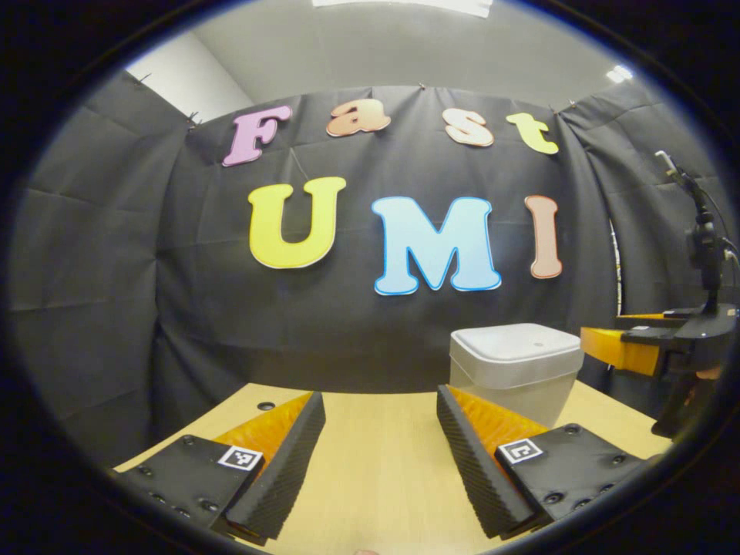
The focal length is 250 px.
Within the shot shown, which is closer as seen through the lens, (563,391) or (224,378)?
(563,391)

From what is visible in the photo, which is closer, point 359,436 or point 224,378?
point 359,436

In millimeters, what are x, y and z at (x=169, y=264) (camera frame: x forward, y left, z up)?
(829, 888, 73)

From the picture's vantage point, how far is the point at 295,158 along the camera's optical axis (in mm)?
815

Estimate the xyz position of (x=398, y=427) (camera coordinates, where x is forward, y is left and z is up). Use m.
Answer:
(0.530, -0.074, -0.443)

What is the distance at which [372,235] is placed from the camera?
2.525 feet

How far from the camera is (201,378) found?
797mm

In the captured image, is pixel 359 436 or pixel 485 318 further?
pixel 485 318

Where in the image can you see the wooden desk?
[375,478]

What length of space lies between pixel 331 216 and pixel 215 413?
814 mm

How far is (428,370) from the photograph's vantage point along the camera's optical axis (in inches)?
28.82

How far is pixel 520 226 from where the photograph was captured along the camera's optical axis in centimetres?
73.8

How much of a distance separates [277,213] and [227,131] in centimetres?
68.2

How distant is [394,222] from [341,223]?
17.2cm

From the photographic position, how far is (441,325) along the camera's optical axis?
2.416ft

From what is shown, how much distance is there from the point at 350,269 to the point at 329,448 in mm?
582

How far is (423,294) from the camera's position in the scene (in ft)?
2.448

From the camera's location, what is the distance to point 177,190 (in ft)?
2.811

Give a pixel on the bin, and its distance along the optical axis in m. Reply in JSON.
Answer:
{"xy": [513, 370], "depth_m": 0.290}
